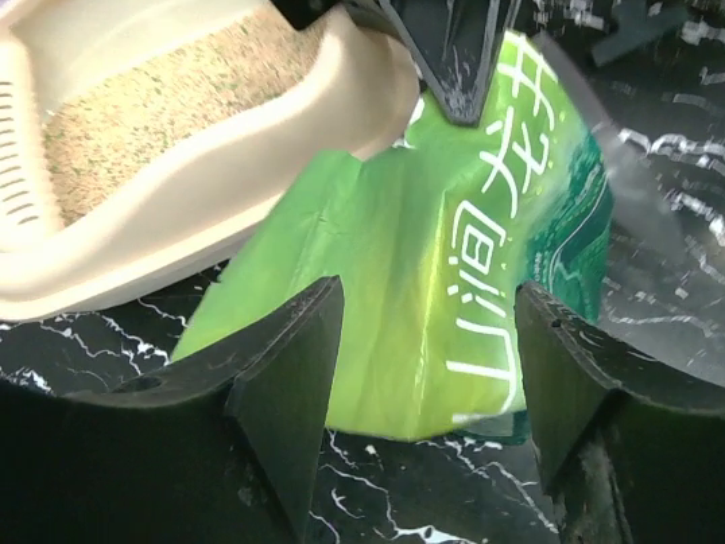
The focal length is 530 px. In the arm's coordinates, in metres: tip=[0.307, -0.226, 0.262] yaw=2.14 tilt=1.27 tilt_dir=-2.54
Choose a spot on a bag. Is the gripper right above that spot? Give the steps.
Bag: at (445, 275)
Spot straight below the gripper: (443, 332)
Offset right in the image: about 0.002 m
Offset up in the image: about 0.023 m
Image right, in the arm's axes = (cos(yaw), sin(yaw)) = (cos(2.14), sin(2.14)) = (-0.539, 0.842)
Image up, in the arm's axes = (-sin(yaw), cos(yaw)) = (-0.842, -0.539)
Move = offset right * image right + offset up * image up = 0.002 * (-0.539, 0.842) + 0.023 * (-0.842, -0.539) = (-0.020, -0.011) m
Goal = tip + move = (0.307, -0.226) + (-0.020, -0.011) = (0.287, -0.237) m
Distance to move = sqrt((-0.020)^2 + (-0.011)^2) = 0.023 m
Lined up (within 0.02 m)? 0.023 >= 0.02, so no
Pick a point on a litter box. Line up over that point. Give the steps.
Litter box: at (202, 214)
Spot straight below the gripper: (443, 332)
Offset right in the image: about -0.168 m
Offset up in the image: about 0.099 m
Image right, in the arm's axes = (cos(yaw), sin(yaw)) = (cos(2.14), sin(2.14)) = (-0.539, 0.842)
Image up, in the arm's axes = (-sin(yaw), cos(yaw)) = (-0.842, -0.539)
Move = offset right * image right + offset up * image up = -0.168 * (-0.539, 0.842) + 0.099 * (-0.842, -0.539) = (0.007, -0.195) m
Goal = tip + move = (0.307, -0.226) + (0.007, -0.195) = (0.314, -0.421) m
Distance to move = sqrt(0.007^2 + (-0.195)^2) = 0.195 m
Lined up to begin with (within 0.02 m)? 0.195 >= 0.02, so no
